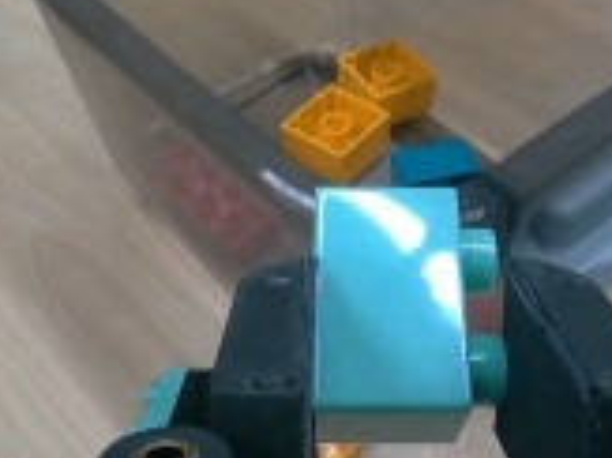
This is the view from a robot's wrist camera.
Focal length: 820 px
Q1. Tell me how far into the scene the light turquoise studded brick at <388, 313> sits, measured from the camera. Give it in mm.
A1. 96

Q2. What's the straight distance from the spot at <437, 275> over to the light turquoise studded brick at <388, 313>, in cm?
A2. 0.8

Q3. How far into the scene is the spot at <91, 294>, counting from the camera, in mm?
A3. 321

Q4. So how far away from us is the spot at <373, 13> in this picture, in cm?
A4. 37.5

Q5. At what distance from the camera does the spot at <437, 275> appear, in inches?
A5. 3.9

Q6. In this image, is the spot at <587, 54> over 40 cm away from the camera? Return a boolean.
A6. false

